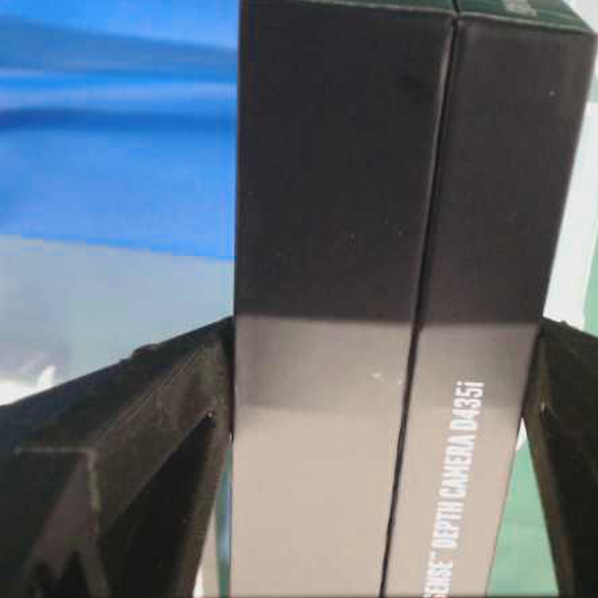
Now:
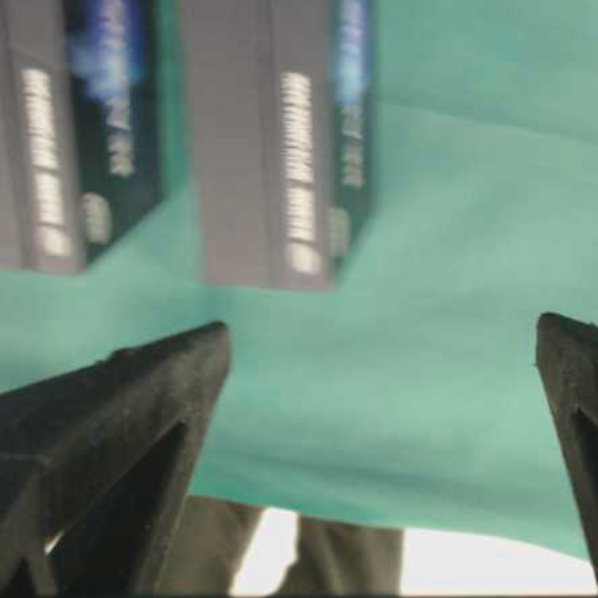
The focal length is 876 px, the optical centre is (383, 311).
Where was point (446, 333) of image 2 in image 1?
out of view
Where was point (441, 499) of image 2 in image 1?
out of view
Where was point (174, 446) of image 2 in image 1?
on the gripper
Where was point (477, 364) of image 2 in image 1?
out of view
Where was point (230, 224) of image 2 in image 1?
out of view
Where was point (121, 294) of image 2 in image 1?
out of view
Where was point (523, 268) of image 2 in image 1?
out of view
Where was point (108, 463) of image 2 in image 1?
on the gripper
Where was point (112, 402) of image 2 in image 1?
on the gripper
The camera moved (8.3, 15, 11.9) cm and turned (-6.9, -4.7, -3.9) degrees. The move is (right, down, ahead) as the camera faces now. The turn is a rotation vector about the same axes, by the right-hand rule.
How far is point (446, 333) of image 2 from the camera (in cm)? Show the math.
In image 1: out of view, so can't triangulate
Estimated depth ≈ 42.6 cm
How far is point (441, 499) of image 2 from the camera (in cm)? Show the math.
In image 1: out of view, so can't triangulate
Estimated depth ≈ 47.1 cm
